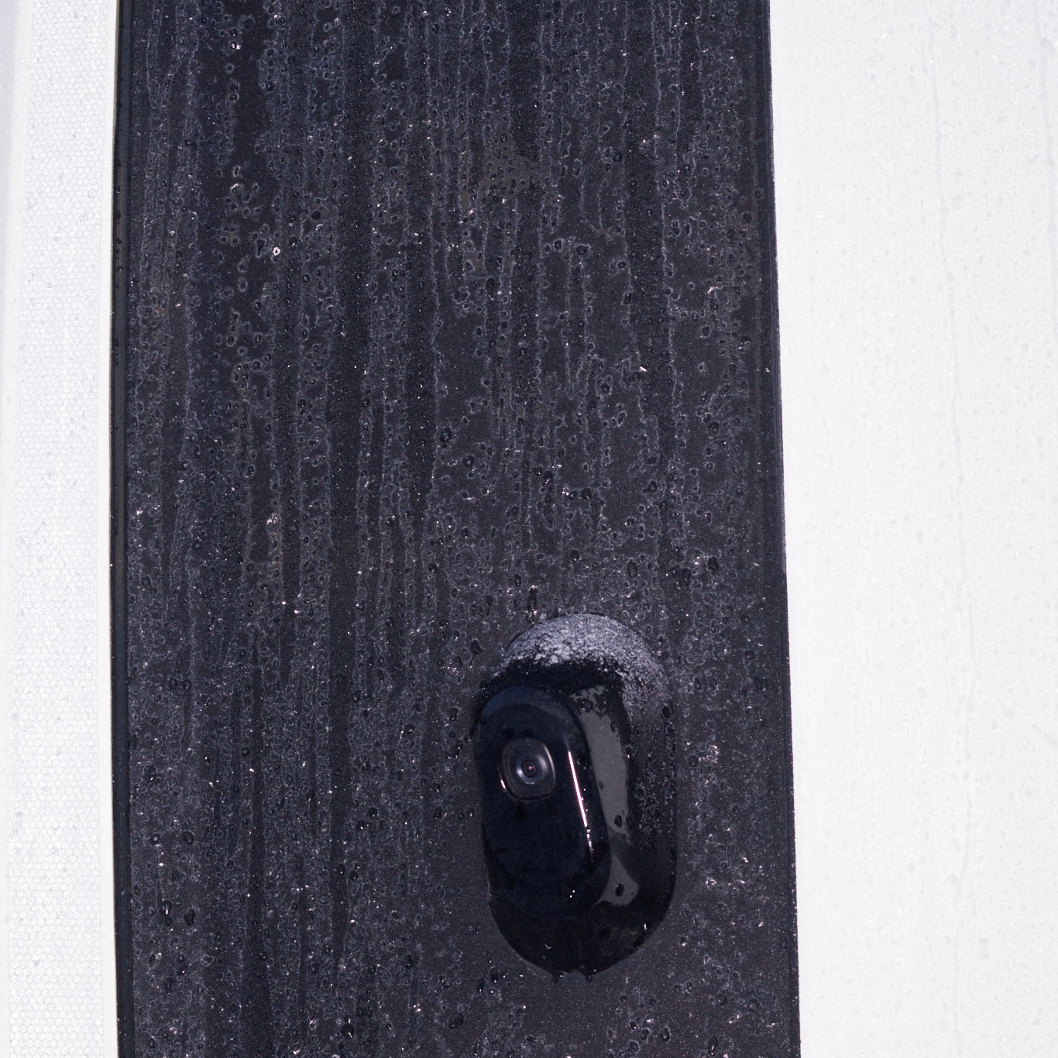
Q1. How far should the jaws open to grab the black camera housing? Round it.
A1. 7 centimetres wide.

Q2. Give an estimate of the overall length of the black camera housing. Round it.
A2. 13 centimetres end to end.

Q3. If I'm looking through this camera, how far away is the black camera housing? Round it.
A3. The camera is 99 centimetres from the black camera housing.

